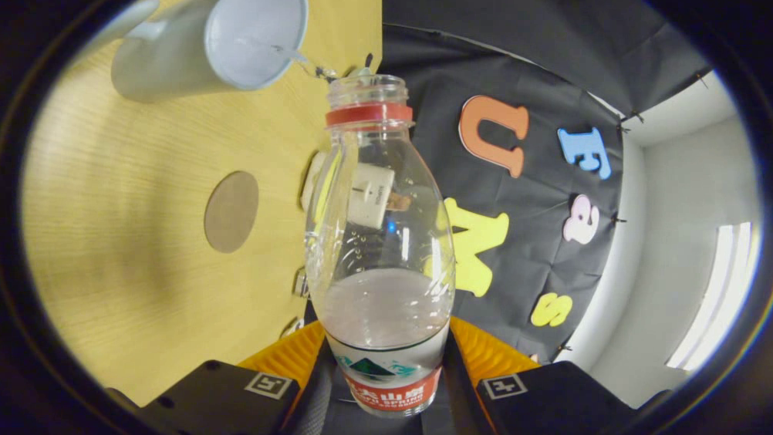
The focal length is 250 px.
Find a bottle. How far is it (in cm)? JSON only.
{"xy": [382, 242], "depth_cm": 8.4}
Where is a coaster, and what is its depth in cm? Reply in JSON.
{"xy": [231, 211], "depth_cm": 25.0}
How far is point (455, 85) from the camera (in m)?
0.822
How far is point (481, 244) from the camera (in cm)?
85.5
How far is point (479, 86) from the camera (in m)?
0.839
